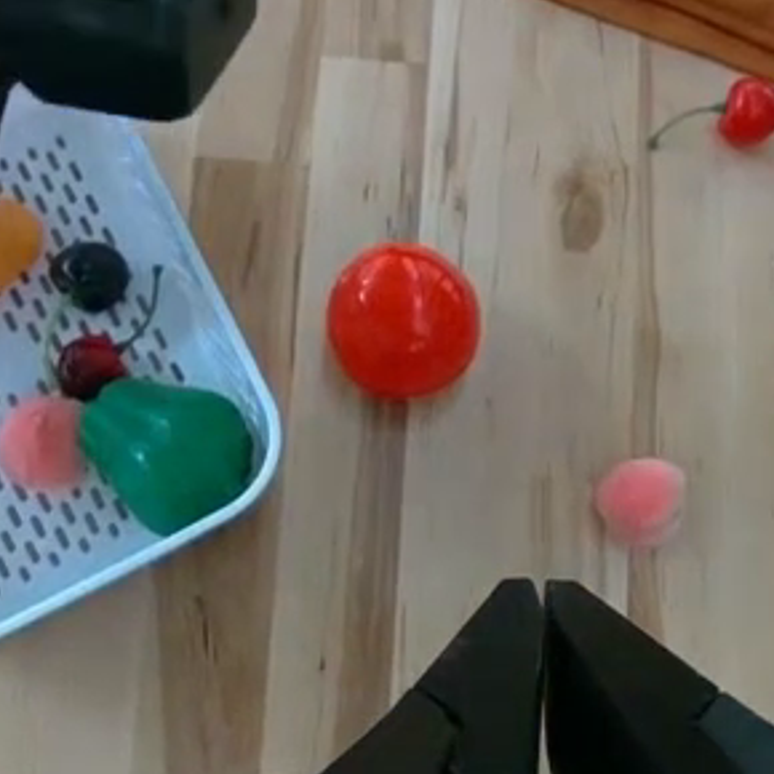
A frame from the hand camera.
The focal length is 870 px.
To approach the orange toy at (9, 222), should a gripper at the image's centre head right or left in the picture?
Left.
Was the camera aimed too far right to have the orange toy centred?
Yes.
